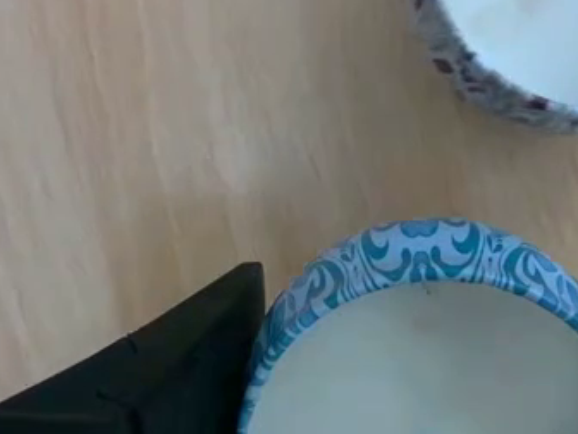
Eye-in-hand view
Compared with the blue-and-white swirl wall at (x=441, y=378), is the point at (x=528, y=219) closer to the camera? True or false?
False
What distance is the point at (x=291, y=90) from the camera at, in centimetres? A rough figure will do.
Its depth is about 13cm.
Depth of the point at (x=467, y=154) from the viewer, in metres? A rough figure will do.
It's about 0.12m away.
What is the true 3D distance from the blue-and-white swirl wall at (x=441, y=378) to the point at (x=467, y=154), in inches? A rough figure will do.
2in or so.
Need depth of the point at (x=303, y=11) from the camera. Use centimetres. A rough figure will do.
Depth: 12cm.
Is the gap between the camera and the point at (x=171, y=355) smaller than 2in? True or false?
False
